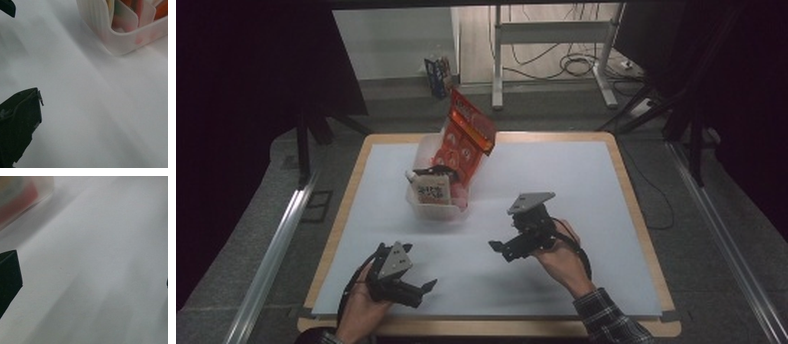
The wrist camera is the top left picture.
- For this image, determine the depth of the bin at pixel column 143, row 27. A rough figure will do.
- 18 centimeters
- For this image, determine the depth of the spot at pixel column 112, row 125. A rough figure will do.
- 18 centimeters
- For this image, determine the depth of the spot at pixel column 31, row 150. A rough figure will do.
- 18 centimeters
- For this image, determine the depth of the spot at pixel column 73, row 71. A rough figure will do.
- 23 centimeters
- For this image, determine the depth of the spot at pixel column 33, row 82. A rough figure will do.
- 22 centimeters
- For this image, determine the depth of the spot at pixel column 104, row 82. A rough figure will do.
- 21 centimeters
